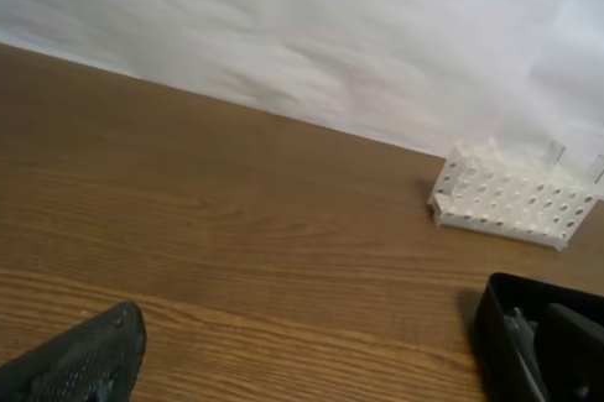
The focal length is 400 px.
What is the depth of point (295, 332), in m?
0.30
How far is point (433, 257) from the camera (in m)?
0.43
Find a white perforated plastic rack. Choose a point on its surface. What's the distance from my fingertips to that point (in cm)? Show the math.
Where the fingertips would meet: at (337, 328), depth ≈ 9.6 cm
White perforated plastic rack: at (503, 196), depth ≈ 47.0 cm
Forward = object depth - fingertip depth = 47.0 - 9.6 = 37.4 cm
Right of the fingertips ≈ 19.5 cm
Down from the fingertips ≈ -1.7 cm
Distance = √(forward² + right² + down²) = √(37.4² + 19.5² + (-1.7)²) = 42.2 cm
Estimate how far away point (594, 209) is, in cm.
65.7
